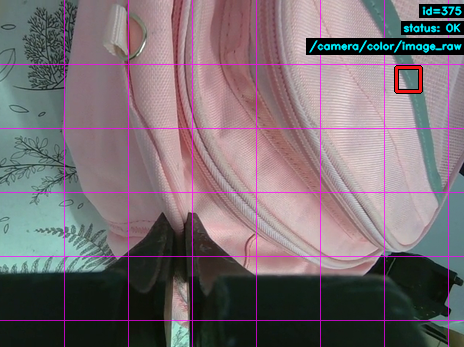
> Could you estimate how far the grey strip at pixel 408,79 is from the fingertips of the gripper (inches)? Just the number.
5.1
